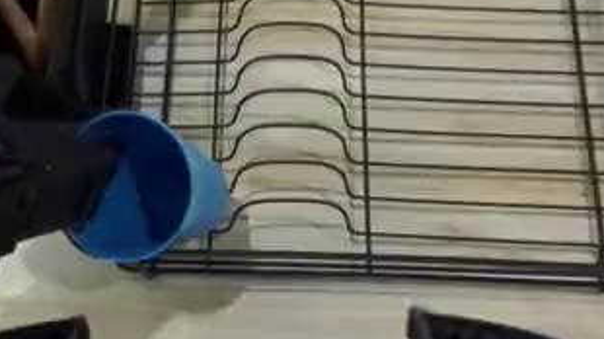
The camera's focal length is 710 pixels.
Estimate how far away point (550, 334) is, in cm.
47.5
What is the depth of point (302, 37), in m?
0.55
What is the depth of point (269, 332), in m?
0.48
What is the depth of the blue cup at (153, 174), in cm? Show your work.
Actual size ≈ 7.3 cm
Edge pixels: (143, 259), (160, 122)
Size in the image = √((160 − 143)² + (259 − 122)²) = 138 px
Distance from the camera = focal length × actual size / size in the image = 710 × 7.3 / 138 = 37.6 cm
